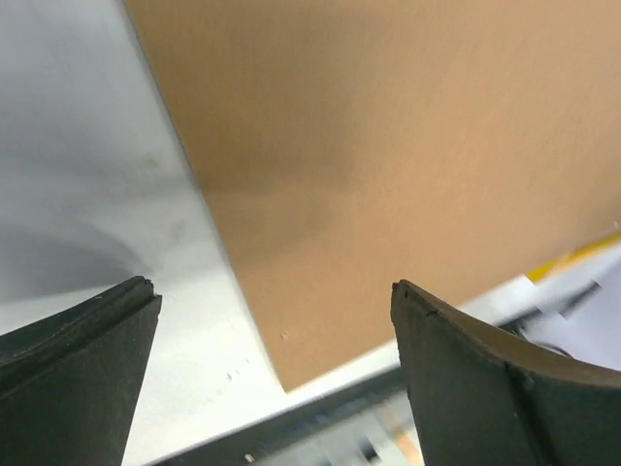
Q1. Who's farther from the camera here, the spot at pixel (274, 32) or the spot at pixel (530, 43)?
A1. the spot at pixel (530, 43)

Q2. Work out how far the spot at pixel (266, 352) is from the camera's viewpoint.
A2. 250mm

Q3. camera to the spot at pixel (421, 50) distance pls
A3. 139mm

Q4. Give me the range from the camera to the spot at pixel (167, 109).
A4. 107mm

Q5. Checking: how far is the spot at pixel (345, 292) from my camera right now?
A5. 247mm

